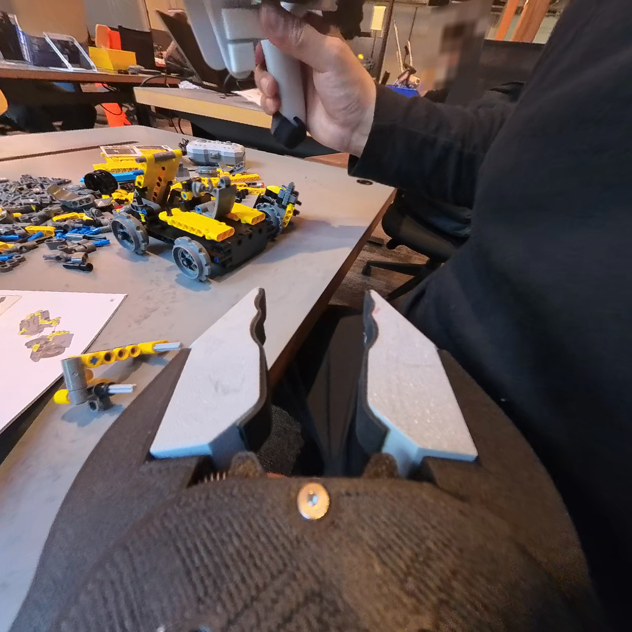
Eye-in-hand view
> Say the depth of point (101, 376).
About 16.3 cm.
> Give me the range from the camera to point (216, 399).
About 7.4 cm.
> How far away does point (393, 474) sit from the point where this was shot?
About 5.7 cm.
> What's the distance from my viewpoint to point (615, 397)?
About 10.0 cm.
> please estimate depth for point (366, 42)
About 465.9 cm.
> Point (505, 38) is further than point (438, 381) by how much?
About 426.9 cm.
